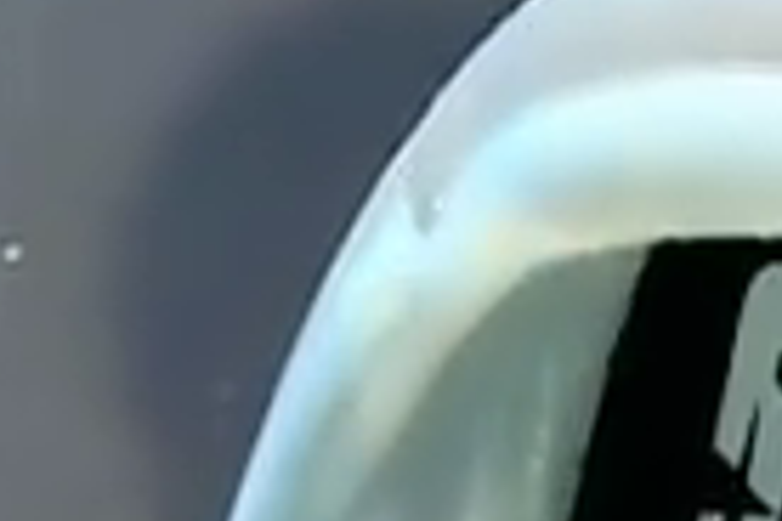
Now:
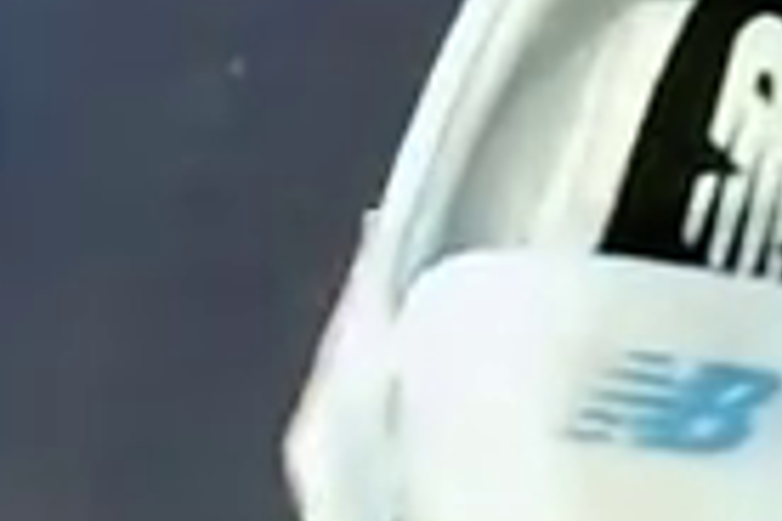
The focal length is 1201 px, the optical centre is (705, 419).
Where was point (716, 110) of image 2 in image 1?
[721, 405]
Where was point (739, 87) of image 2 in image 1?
[752, 371]
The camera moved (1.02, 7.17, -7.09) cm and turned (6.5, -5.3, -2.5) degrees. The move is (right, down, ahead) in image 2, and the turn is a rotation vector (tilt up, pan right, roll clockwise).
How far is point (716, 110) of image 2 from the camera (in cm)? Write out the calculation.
Same point in image 1: (721, 405)
Lens distortion: small
Corrected for the turn = (721, 405) rotated by (-6.5, 5.3, 2.5) degrees = (831, 545)
Shift in y = 545 - 110 = 435 px
Pixels from centre = 545 - 419 = 126 px
Depth = (focal length * move down - pixels from centre * move ahead) / shift = (1201 * 7.17 - 126 * (-7.09)) / 435 = (8611.17 - (-893.34)) / 435 = 9504.51 / 435 = 21.8 cm
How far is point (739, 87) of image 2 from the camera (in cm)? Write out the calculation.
Same point in image 1: (752, 371)
Lens distortion: too large to triangulate
Depth ≈ 21.3 cm
